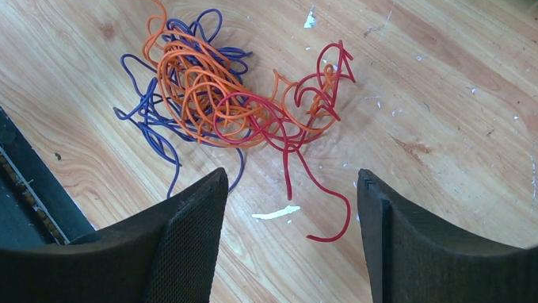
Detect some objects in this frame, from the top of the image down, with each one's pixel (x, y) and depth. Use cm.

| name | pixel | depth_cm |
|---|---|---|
| blue wire | [145, 116] | 25.8 |
| red wire | [272, 129] | 23.9 |

